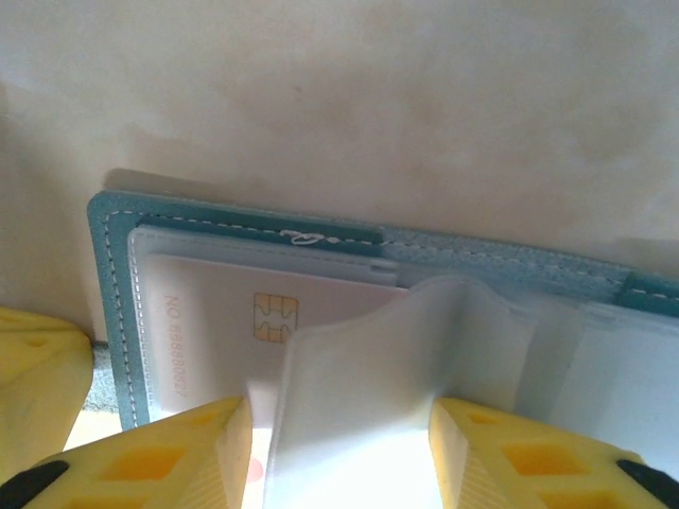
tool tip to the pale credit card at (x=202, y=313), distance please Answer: roughly 3.9 centimeters
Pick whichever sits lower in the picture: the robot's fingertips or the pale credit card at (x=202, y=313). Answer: the robot's fingertips
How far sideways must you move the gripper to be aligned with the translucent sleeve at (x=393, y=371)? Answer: 1.0 centimeters to the right
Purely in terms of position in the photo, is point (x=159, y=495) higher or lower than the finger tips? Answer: lower
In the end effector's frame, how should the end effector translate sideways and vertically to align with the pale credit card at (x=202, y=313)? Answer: 3.0 centimeters to the left; 2.3 centimeters up
